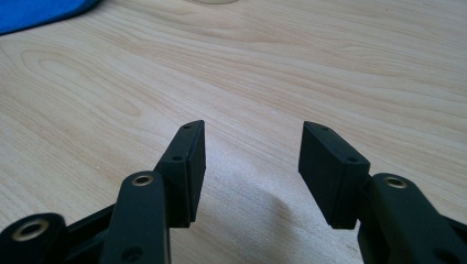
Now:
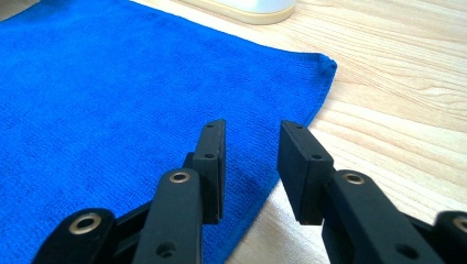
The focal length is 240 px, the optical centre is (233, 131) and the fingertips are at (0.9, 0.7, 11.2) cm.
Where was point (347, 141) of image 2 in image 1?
[283, 81]
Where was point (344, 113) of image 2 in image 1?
[282, 64]
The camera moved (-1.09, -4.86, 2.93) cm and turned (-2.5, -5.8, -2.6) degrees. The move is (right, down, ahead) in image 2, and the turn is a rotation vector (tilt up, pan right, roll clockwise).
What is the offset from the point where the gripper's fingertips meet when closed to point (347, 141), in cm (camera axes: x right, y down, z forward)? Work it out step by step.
In image 1: (283, 81)
Lens distortion: small
With the camera's turn undone = (283, 81) rotated by (2.5, 5.8, 2.6) degrees = (312, 71)
Parallax in y = 71 - 141 = -70 px
Pixels from centre = 71 - 131 = -60 px
Depth = (focal length × move down - pixels from centre × move ahead) / parallax = (240 × (-4.86) - (-60) × 2.93) / (-70) = (-1166.4 - (-175.8)) / (-70) = -990.6 / (-70) = 14.2 cm
Right of the camera = (x - centre x) × depth / focal length = (347 - 233) × 14.2 / 240 = 6.7 cm
Down from the camera = (y - centre y) × depth / focal length = (141 - 131) × 14.2 / 240 = 0.6 cm
Offset = (right, down, depth) - fingertips = (6.7, 0.6, 14.2) - (0.9, 0.7, 11.2) = (5.8, -0.1, 3.0) cm
Between the fingers? no
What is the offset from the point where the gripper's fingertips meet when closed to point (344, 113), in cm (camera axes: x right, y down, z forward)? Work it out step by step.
In image 1: (282, 64)
Lens distortion: small
With the camera's turn undone = (282, 64) rotated by (2.5, 5.8, 2.6) degrees = (312, 54)
Parallax in y = 54 - 113 = -59 px
Pixels from centre = 54 - 131 = -77 px
Depth = (focal length × move down - pixels from centre × move ahead) / parallax = (240 × (-4.86) - (-77) × 2.93) / (-59) = (-1166.4 - (-225.61)) / (-59) = -940.79 / (-59) = 15.9 cm
Right of the camera = (x - centre x) × depth / focal length = (344 - 233) × 15.9 / 240 = 7.4 cm
Down from the camera = (y - centre y) × depth / focal length = (113 - 131) × 15.9 / 240 = -1.2 cm
Offset = (right, down, depth) - fingertips = (7.4, -1.2, 15.9) - (0.9, 0.7, 11.2) = (6.5, -1.9, 4.7) cm
Between the fingers? no
